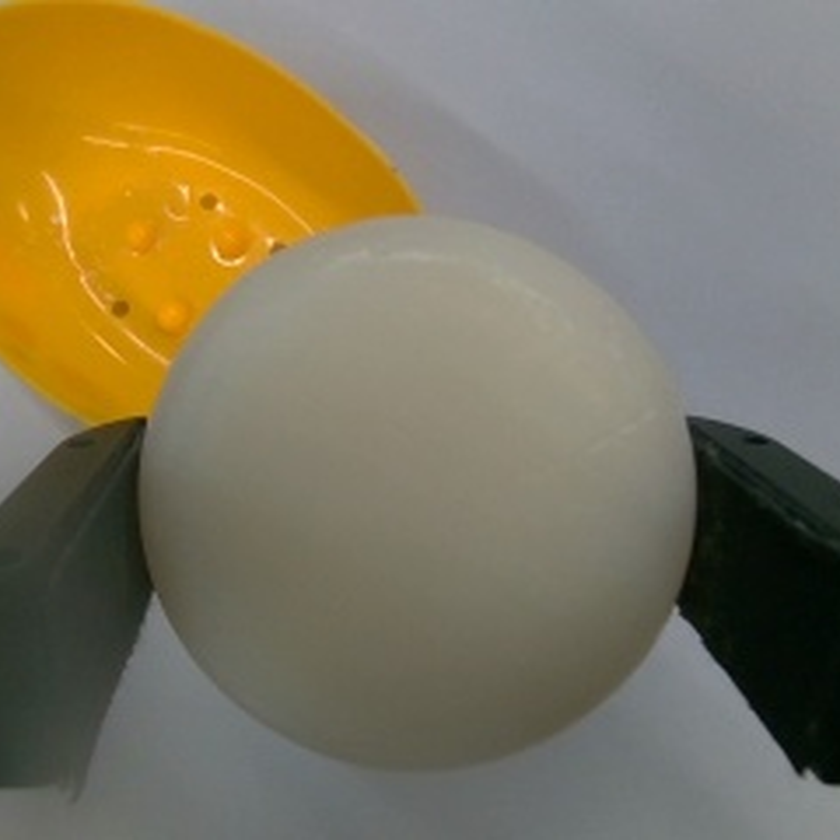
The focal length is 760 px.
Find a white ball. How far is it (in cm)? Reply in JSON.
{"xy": [418, 456], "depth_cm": 7.5}
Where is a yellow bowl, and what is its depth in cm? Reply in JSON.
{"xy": [117, 155], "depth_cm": 17.0}
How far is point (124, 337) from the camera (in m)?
0.167
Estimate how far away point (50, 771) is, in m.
0.068
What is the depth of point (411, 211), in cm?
14.2
